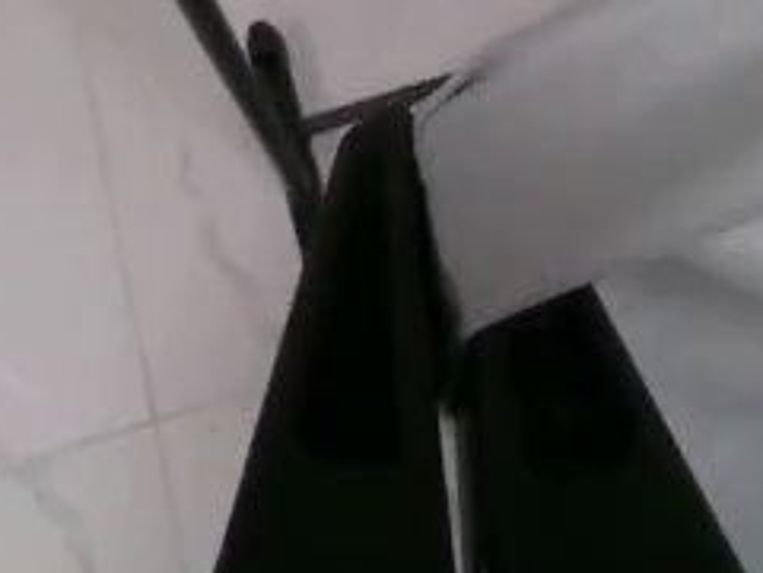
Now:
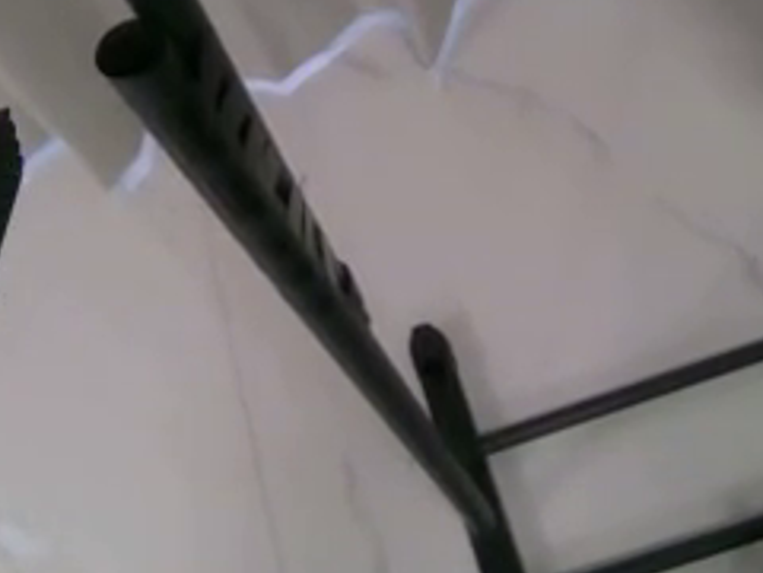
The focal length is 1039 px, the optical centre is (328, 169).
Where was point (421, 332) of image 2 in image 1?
[258, 28]
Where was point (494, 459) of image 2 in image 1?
[315, 139]
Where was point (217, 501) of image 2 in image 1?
[62, 181]
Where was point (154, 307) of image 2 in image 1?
[8, 13]
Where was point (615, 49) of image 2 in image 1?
out of view
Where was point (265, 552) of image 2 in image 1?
[105, 223]
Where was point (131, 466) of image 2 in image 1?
out of view
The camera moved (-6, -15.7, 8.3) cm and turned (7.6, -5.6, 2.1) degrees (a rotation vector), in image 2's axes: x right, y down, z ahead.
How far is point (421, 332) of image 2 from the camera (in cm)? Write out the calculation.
In image 1: (258, 28)
Lens distortion: small
With the camera's turn undone = (258, 28) rotated by (-7.6, 5.6, -2.1) degrees = (357, 168)
Shift in y = 168 - 332 = -164 px
Pixels from centre = 168 - 169 = -1 px
Depth = (focal length × move down - pixels from centre × move ahead) / shift = (1039 × (-15.7) - (-1) × 8.3) / (-164) = (-16312.3 - (-8.3)) / (-164) = -16304 / (-164) = 99.4 cm
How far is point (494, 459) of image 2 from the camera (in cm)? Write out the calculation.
In image 1: (315, 139)
Lens distortion: small
With the camera's turn undone = (315, 139) rotated by (-7.6, 5.6, -2.1) degrees = (419, 276)
Shift in y = 276 - 459 = -183 px
Pixels from centre = 276 - 169 = 107 px
Depth = (focal length × move down - pixels from centre × move ahead) / shift = (1039 × (-15.7) - 107 × 8.3) / (-183) = (-16312.3 - 888.1) / (-183) = -17200.4 / (-183) = 94.0 cm
